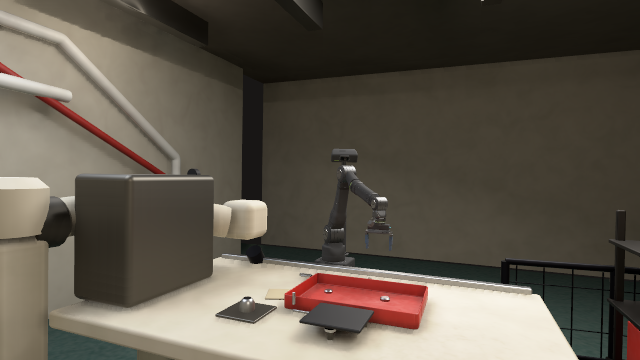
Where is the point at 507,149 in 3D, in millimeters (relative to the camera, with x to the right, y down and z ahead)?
(2932, -477, 5761)

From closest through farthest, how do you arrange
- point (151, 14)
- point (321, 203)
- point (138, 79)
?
point (151, 14) < point (138, 79) < point (321, 203)

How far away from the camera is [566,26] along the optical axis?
4392mm

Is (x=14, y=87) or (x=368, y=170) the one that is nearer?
(x=14, y=87)

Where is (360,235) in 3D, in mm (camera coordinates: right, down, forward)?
(732, 1003, 6659)

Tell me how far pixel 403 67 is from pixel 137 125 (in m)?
4.162

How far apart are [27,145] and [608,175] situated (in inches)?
277.02

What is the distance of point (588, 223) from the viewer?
5371mm

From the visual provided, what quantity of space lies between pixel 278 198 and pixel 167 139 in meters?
2.878

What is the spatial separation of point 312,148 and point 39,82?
4.377 m

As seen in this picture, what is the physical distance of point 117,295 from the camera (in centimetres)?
149.7

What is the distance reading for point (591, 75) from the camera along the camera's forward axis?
5347mm

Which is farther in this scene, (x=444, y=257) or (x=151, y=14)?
(x=444, y=257)

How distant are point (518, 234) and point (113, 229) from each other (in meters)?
5.786

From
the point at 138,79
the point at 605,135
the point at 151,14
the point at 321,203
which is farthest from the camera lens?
the point at 321,203

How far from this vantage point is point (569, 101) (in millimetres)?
5450

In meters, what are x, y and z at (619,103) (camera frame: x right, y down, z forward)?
(4.249, -1.085, 5.226)

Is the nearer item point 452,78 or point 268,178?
point 452,78

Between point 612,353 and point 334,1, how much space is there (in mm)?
3641

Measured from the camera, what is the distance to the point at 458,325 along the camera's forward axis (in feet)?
4.561

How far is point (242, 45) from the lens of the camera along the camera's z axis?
17.119ft

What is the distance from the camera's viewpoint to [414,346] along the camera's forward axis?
1.212m

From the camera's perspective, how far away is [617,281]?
1.820 m
